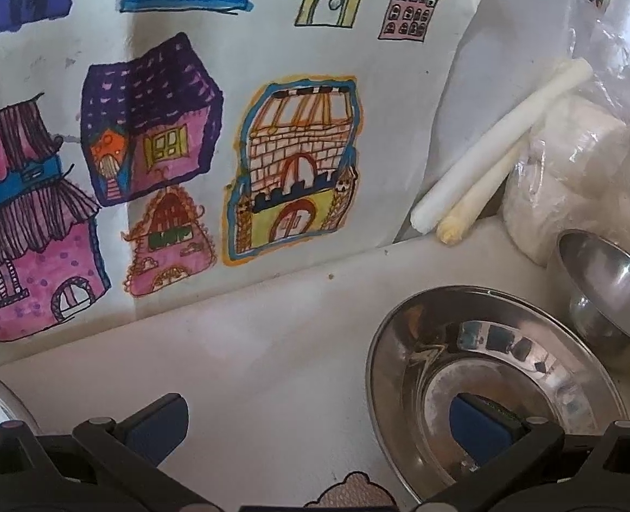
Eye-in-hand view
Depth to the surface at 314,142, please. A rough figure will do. 21cm
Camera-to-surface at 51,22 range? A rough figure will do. 10cm
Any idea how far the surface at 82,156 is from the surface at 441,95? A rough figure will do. 21cm
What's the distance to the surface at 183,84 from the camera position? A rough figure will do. 15cm
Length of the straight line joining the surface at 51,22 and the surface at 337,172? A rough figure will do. 17cm
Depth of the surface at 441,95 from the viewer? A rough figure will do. 24cm
